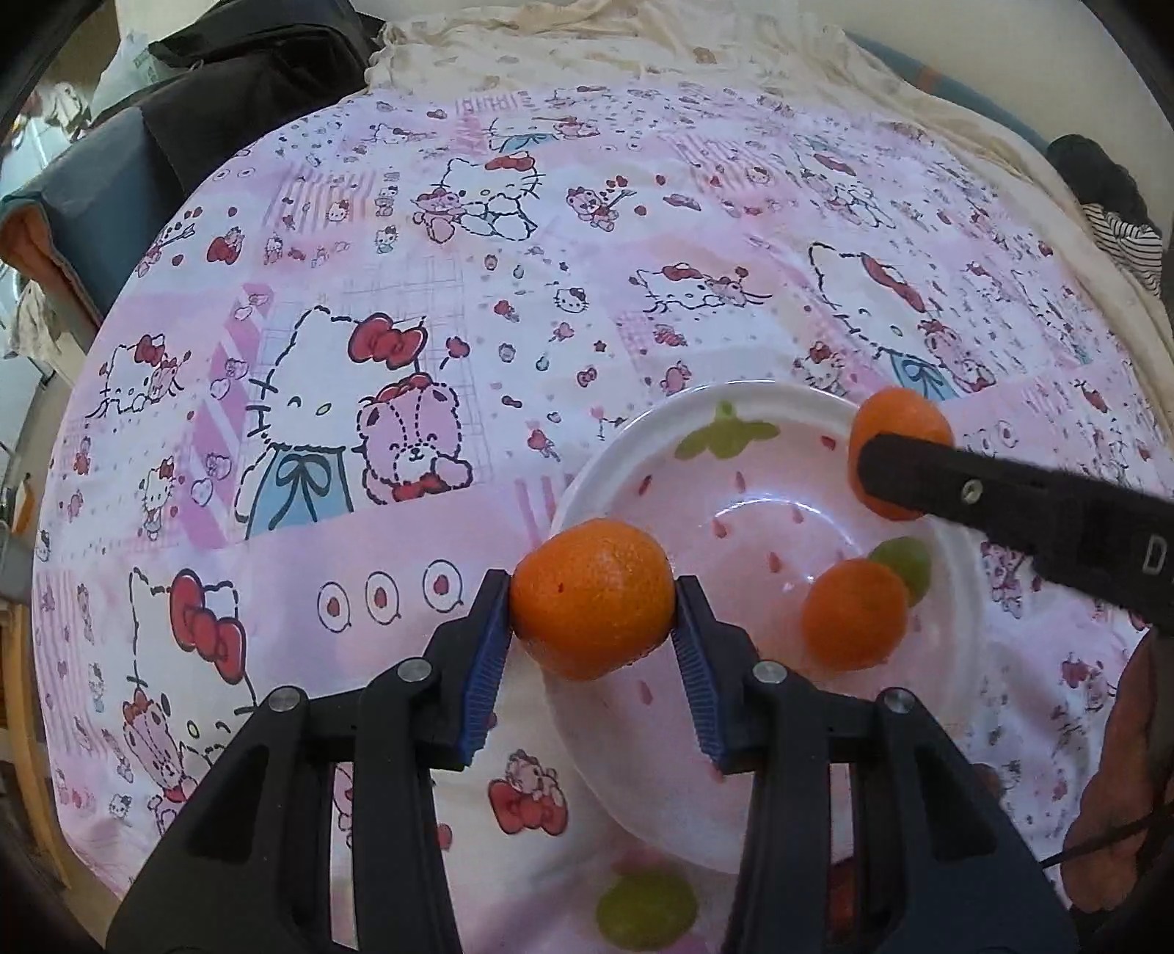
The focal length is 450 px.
Query: Suppose a calibration error shifted a marker from the green grape located at x=902, y=555 to the orange fruit located at x=593, y=597. In which direction is the shift, left or right?
Result: left
Query: A tight bounding box around the orange fruit located at x=593, y=597 must grow to also include the green grape located at x=902, y=555. Which side edge has to be pushed outward, the left or right one?
Result: right
